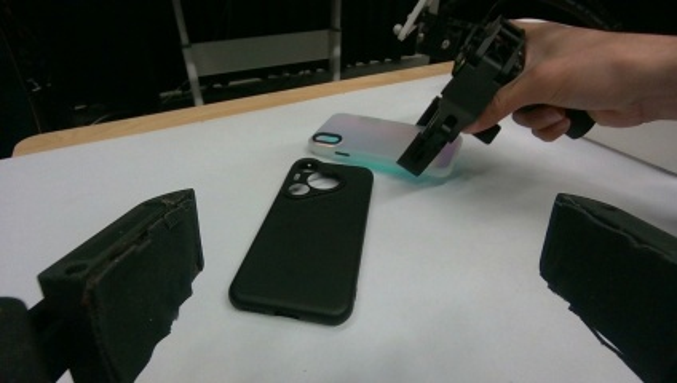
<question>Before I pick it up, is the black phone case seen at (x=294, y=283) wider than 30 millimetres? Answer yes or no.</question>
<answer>Yes</answer>
